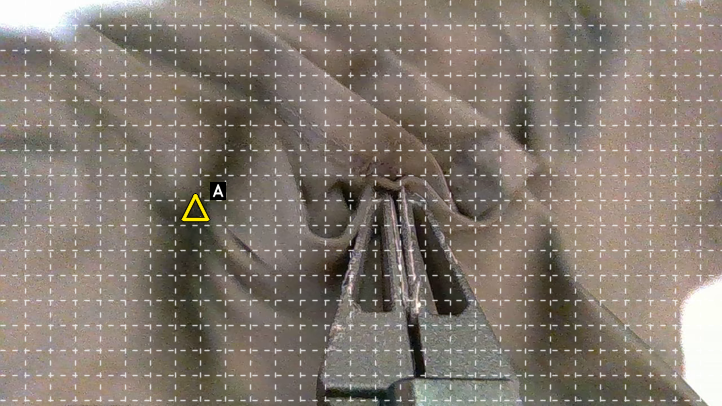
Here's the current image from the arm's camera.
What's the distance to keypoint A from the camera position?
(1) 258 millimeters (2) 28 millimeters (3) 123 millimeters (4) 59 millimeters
3

